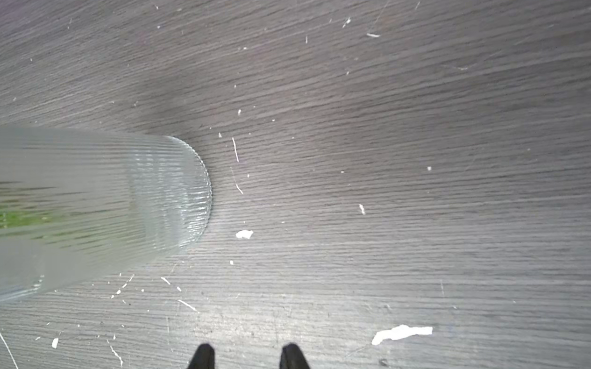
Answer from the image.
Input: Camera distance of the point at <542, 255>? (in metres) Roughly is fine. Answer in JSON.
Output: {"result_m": 0.18}
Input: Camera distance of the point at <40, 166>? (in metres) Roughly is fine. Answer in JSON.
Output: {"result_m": 0.12}
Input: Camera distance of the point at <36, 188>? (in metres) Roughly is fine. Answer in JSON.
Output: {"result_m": 0.12}
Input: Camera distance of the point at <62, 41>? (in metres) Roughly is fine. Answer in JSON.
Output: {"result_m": 0.27}
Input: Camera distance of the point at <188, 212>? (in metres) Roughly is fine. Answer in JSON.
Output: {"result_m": 0.20}
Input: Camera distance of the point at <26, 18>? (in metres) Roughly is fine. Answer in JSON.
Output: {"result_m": 0.28}
